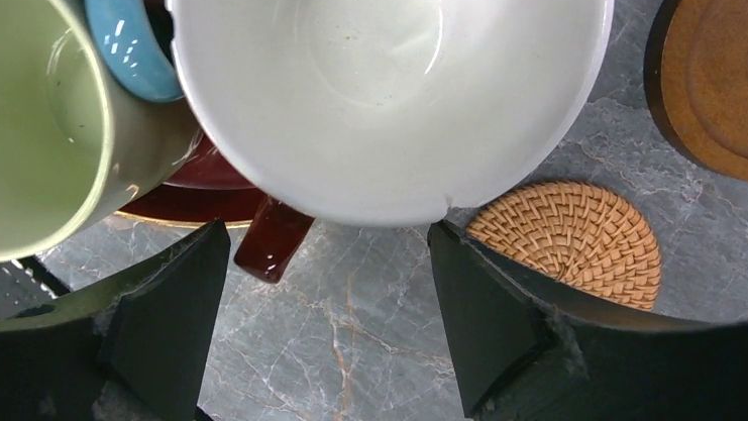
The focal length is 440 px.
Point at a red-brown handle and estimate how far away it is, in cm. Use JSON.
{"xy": [280, 226], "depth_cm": 13.3}
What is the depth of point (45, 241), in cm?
12.1
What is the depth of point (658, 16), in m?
0.179
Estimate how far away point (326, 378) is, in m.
0.234
